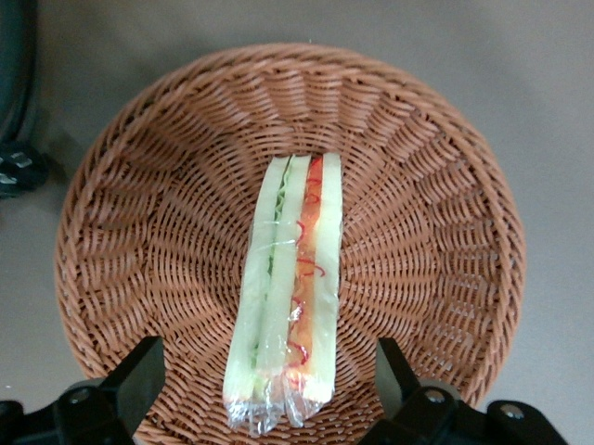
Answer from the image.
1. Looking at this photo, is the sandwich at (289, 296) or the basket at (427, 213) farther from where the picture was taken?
basket
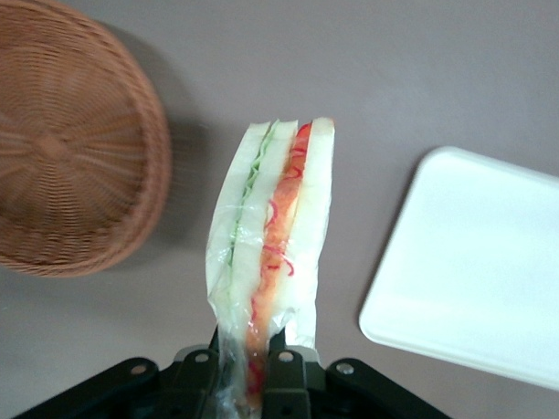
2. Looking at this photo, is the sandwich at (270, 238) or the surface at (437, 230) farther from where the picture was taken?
surface at (437, 230)
